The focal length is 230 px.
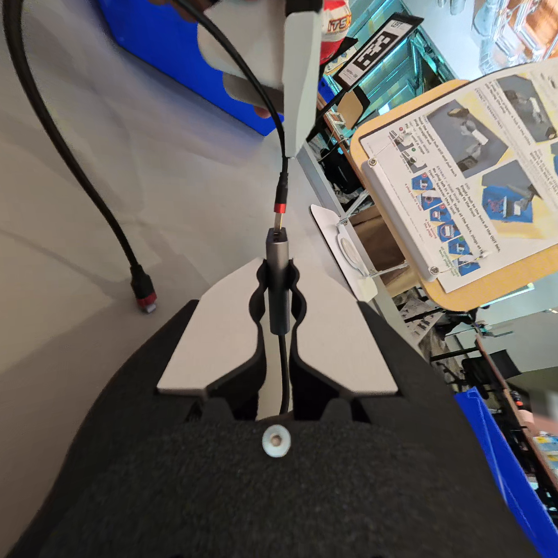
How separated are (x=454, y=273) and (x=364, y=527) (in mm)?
408

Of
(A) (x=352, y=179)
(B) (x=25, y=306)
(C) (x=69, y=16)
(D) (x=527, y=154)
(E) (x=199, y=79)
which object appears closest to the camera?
(B) (x=25, y=306)

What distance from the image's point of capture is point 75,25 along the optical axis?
20.7 centimetres

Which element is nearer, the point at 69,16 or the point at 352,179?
the point at 69,16

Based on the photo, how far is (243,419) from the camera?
16.1 cm

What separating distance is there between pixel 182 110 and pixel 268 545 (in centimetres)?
36.1

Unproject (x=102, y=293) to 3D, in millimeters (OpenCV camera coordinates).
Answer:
(-99, 8, 132)

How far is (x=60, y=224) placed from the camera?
5.16 inches

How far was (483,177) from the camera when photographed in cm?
36.3

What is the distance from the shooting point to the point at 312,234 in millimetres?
418

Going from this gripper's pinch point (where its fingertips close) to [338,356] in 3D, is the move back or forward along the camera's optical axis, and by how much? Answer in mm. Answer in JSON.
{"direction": "back", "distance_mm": 71}

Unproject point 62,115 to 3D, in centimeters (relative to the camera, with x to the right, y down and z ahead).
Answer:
(-14.9, -11.3, 16.2)

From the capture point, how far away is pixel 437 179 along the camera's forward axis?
370 millimetres

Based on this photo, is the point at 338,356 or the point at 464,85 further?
the point at 464,85

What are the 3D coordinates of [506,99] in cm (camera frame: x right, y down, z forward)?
(36.3, -28.7, 37.4)

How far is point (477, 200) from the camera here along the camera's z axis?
36.1 cm

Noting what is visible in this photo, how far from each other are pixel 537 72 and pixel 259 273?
63.7 centimetres

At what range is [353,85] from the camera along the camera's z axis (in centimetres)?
97.8

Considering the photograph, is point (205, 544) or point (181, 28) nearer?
point (205, 544)

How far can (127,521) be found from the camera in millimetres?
39

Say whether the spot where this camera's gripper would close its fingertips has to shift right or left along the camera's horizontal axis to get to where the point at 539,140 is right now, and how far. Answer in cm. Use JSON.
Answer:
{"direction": "right", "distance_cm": 41.0}

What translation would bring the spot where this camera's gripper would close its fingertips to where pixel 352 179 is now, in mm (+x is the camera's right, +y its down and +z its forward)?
(757, -1021, 2280)

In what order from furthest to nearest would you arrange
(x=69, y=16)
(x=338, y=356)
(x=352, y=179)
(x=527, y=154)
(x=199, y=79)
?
(x=352, y=179) > (x=527, y=154) > (x=199, y=79) > (x=69, y=16) > (x=338, y=356)

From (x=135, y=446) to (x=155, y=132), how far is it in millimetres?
262

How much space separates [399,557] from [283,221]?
342mm

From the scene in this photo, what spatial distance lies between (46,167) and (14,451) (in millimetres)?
145

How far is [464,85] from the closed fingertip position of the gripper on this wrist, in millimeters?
488
